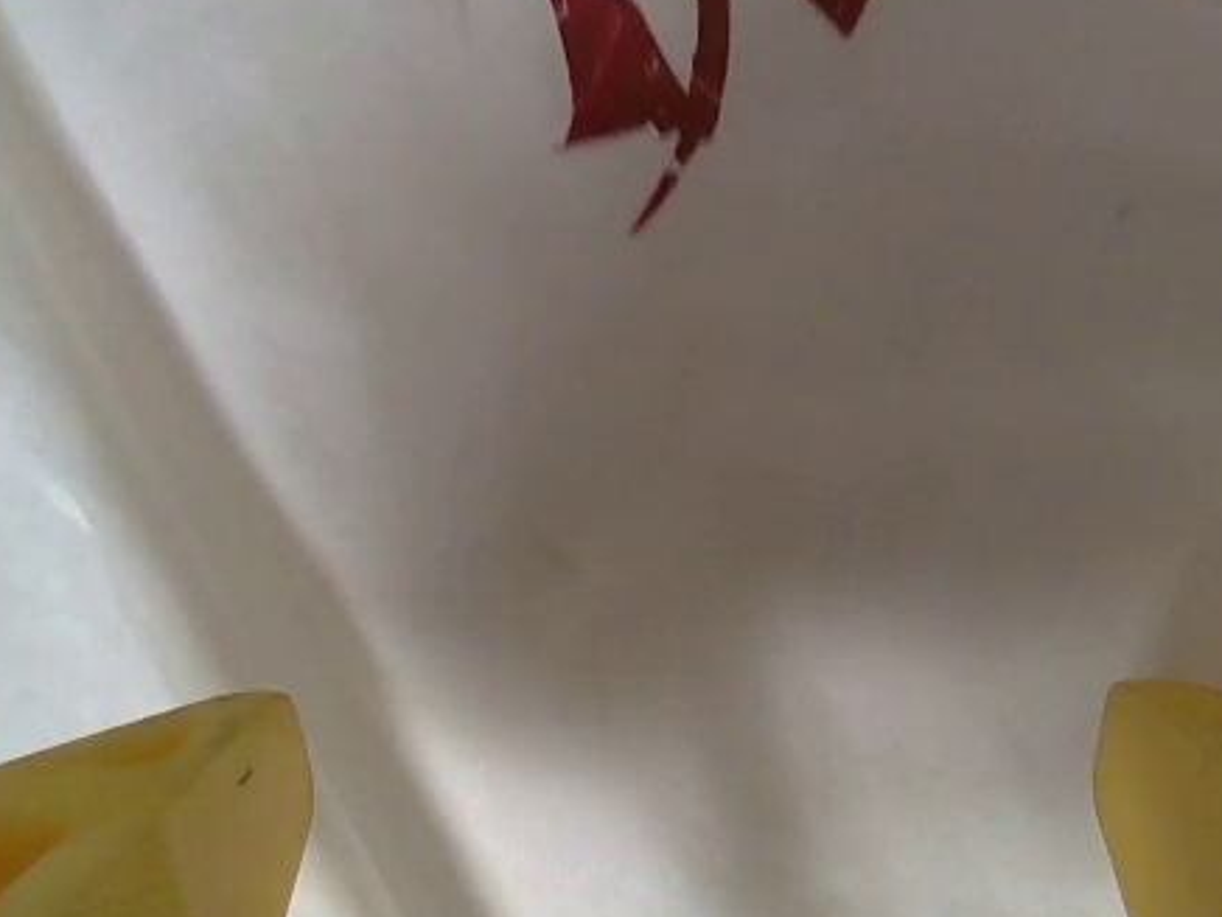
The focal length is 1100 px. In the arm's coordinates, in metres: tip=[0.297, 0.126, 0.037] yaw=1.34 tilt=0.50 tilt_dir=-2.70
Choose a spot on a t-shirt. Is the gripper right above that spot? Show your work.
T-shirt: at (682, 494)
Where the gripper would land: (775, 641)
Error right in the picture ≈ -0.010 m
Error up in the picture ≈ 0.015 m
Picture right, in the arm's axes = (cos(yaw), sin(yaw)) = (cos(1.34), sin(1.34)) = (0.229, 0.973)
Picture up, in the arm's axes = (-sin(yaw), cos(yaw)) = (-0.973, 0.229)
Move = error right × picture right + error up × picture up = -0.010 × (0.229, 0.973) + 0.015 × (-0.973, 0.229) = (-0.017, -0.006) m
Goal = tip + move = (0.297, 0.126) + (-0.017, -0.006) = (0.280, 0.120) m
Distance to move = √((-0.017)² + (-0.006)²) = 0.018 m
Lined up (within 0.02 m)? 0.018 < 0.02, so yes
